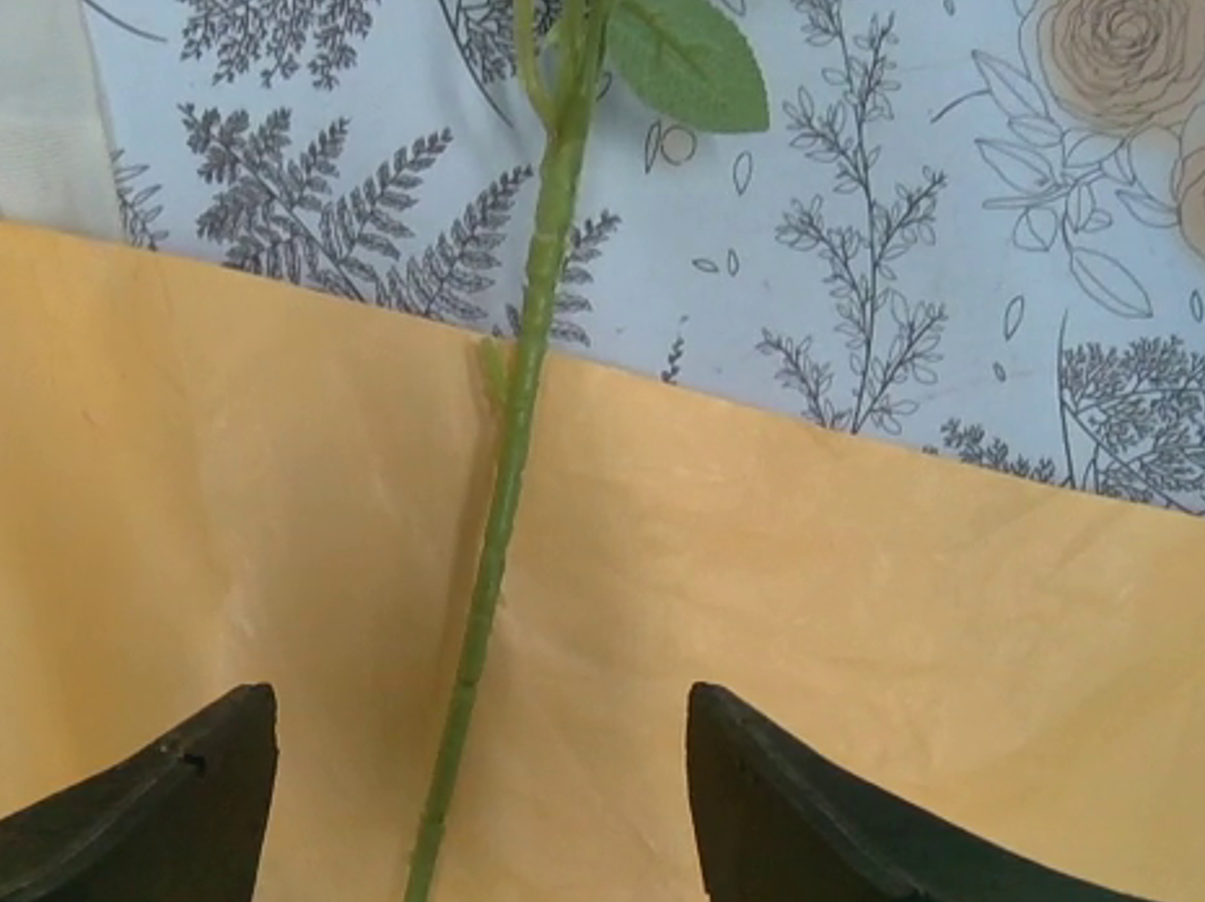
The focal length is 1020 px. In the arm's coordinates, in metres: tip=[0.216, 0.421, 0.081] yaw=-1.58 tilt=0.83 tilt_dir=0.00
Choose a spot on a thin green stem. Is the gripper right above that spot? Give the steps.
Thin green stem: at (571, 107)
Where the gripper would land: (486, 661)
Gap right in the image ≈ 0.017 m
Gap up in the image ≈ 0.109 m
Image right, in the arm's axes = (cos(yaw), sin(yaw)) = (cos(-1.58), sin(-1.58)) = (-0.009, -1.000)
Image up, in the arm's axes = (-sin(yaw), cos(yaw)) = (1.000, -0.009)
Move = gap right × image right + gap up × image up = 0.017 × (-0.009, -1.000) + 0.109 × (1.000, -0.009) = (0.109, -0.018) m
Goal = tip + move = (0.216, 0.421) + (0.109, -0.018) = (0.325, 0.403) m
Distance to move = √(0.109² + (-0.018)²) = 0.110 m
Lined up (within 0.02 m)? 0.110 ≥ 0.02, so no
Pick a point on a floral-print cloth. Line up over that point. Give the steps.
Floral-print cloth: at (1014, 242)
Where the gripper would land: (486, 661)
Gap right in the image ≈ 0.107 m
Gap up in the image ≈ 0.085 m
Image right, in the arm's axes = (cos(yaw), sin(yaw)) = (cos(-1.58), sin(-1.58)) = (-0.009, -1.000)
Image up, in the arm's axes = (-sin(yaw), cos(yaw)) = (1.000, -0.009)
Move = gap right × image right + gap up × image up = 0.107 × (-0.009, -1.000) + 0.085 × (1.000, -0.009) = (0.084, -0.108) m
Goal = tip + move = (0.216, 0.421) + (0.084, -0.108) = (0.300, 0.313) m
Distance to move = √(0.084² + (-0.108)²) = 0.137 m
Lined up already (within 0.02 m)? 0.137 ≥ 0.02, so no
